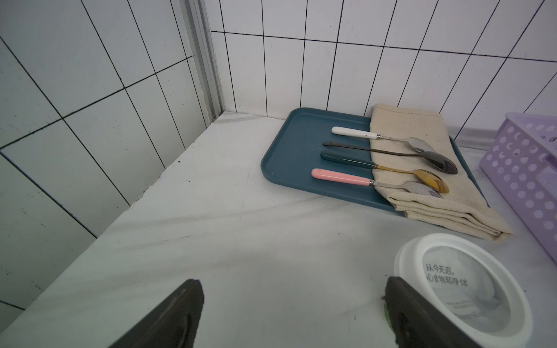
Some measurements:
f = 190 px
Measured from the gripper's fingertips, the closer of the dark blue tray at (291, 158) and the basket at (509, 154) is the dark blue tray.
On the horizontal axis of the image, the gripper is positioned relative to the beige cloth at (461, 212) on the left.
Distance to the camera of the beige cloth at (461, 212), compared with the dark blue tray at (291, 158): closer.
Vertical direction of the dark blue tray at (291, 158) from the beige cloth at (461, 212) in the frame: up
